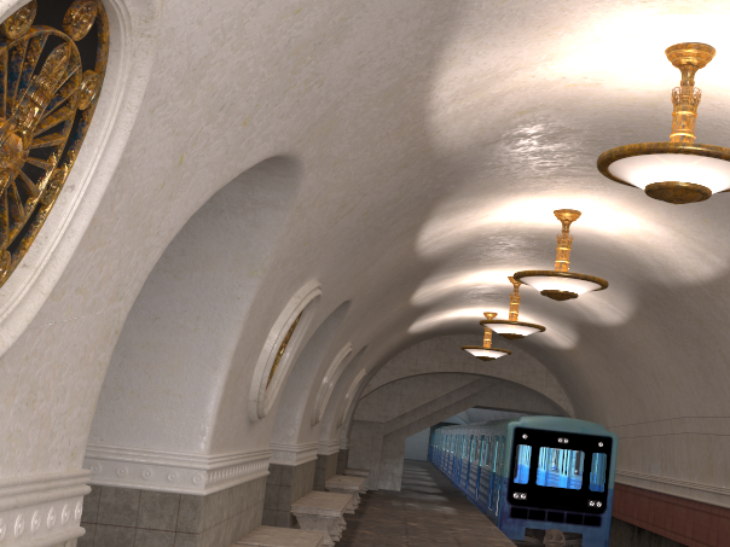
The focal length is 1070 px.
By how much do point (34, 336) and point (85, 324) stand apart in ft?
1.49

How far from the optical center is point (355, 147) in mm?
6384

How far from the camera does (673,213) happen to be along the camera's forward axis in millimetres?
10220

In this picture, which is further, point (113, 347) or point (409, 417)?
point (409, 417)

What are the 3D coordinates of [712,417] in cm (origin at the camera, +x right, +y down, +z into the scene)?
(471, 195, 1415)

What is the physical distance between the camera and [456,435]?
3860cm

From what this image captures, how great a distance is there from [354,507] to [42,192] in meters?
17.5

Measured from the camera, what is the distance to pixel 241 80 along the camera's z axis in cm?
414

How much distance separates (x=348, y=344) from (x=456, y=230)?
134 inches

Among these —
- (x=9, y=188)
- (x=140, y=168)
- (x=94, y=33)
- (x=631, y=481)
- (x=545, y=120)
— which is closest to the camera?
(x=9, y=188)

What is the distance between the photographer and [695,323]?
1302 centimetres

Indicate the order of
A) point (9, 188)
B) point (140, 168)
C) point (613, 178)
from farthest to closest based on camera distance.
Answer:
point (613, 178) > point (140, 168) > point (9, 188)

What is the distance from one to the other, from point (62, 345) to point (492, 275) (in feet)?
41.5

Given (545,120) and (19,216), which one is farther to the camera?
(545,120)

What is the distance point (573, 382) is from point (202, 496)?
17.5 metres

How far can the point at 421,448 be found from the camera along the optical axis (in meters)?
62.7

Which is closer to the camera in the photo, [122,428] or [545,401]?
[122,428]

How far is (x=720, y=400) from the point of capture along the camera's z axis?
44.6 ft

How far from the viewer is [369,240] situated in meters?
9.40

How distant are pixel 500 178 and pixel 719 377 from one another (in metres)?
5.42

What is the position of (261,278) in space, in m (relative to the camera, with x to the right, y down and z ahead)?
(-0.64, 0.03, 6.76)

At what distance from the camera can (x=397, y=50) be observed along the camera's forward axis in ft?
17.4

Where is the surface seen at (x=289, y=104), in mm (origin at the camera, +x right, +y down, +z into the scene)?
(-329, -744, 4834)
